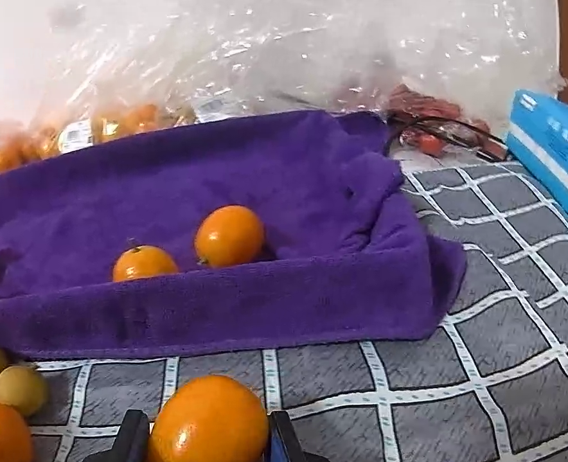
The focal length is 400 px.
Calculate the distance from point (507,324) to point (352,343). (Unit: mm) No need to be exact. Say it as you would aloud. seventy-six millimetres
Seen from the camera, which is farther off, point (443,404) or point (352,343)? point (352,343)
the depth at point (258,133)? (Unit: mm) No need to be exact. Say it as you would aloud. three hundred twenty-three millimetres
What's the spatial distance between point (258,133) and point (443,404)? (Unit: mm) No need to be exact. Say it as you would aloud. two hundred fifty-two millimetres
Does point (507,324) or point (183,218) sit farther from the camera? point (183,218)
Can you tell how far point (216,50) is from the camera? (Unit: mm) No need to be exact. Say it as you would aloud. three hundred sixty millimetres
